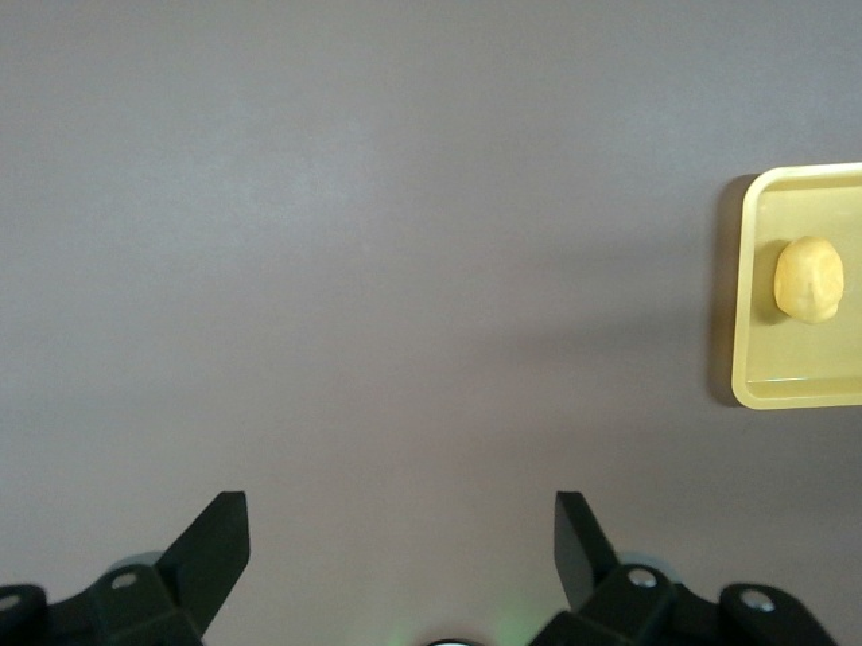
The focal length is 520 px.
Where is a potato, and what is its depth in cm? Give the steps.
Location: (808, 280)
Edge pixels: (808, 237), (808, 323)
Size in the image = 323 − 237 = 86 px
Physical size ≈ 9.1 cm
Distance from the camera = focal length × physical size ÷ size in the image = 520 × 9.1 ÷ 86 = 55.0 cm
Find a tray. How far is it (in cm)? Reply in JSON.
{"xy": [788, 392], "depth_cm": 59.0}
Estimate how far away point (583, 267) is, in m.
0.576
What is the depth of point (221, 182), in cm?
56.9
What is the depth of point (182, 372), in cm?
61.7
